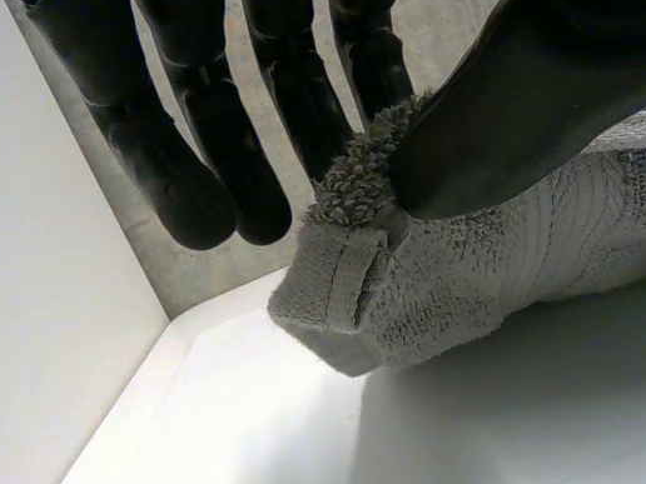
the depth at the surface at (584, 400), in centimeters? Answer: 19.6 cm
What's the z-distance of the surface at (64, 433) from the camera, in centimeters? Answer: 39.0 cm
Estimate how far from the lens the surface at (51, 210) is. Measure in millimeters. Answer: 519 mm
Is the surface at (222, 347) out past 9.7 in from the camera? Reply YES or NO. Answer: YES
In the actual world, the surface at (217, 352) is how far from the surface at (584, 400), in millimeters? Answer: 342 mm
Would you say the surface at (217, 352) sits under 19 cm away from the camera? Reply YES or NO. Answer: NO
